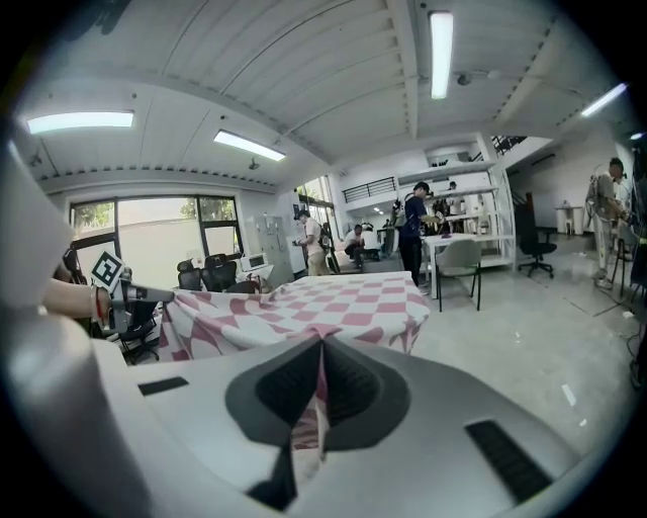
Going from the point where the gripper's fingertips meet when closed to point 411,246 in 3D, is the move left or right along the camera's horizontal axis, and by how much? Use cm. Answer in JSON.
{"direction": "right", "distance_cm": 113.4}

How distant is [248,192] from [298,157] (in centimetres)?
159.7

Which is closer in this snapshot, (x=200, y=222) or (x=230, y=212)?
(x=200, y=222)

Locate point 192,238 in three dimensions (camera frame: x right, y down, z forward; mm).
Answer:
(-2818, -455, 2552)

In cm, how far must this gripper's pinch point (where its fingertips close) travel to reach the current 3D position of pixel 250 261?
279.2

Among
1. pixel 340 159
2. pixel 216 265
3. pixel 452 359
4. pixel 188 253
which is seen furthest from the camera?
pixel 340 159

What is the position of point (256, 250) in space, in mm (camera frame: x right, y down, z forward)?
(-1604, -217, 3237)

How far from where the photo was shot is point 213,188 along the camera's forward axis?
2709mm

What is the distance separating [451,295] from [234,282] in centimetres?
306.7

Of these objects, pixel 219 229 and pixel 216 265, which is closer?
pixel 216 265

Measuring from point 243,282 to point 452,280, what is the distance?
10.408ft

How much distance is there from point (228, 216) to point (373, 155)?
3.657 metres

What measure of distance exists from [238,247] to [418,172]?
13.648 ft

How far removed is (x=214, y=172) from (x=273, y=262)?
7.836 ft

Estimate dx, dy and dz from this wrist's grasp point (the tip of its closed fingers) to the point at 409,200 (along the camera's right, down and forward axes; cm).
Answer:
(109.8, -83.7, 169.0)

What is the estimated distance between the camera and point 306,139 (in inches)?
93.69

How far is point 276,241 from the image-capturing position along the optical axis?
3.585 m

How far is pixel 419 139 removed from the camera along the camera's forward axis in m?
2.312

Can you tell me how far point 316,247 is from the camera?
2.321m

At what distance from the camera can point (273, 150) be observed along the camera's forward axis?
2.005 meters

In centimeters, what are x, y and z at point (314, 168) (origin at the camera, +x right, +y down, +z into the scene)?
(-31.2, -228.2, 344.7)

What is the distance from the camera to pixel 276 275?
3.494m

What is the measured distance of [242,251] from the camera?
3.516 meters

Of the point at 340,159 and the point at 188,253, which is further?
the point at 340,159

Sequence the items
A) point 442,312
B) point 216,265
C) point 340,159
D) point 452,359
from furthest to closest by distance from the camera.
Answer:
point 340,159
point 216,265
point 442,312
point 452,359

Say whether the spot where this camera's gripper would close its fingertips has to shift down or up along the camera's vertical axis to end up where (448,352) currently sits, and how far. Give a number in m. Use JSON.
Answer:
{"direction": "down", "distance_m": 0.691}

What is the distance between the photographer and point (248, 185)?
3335 mm
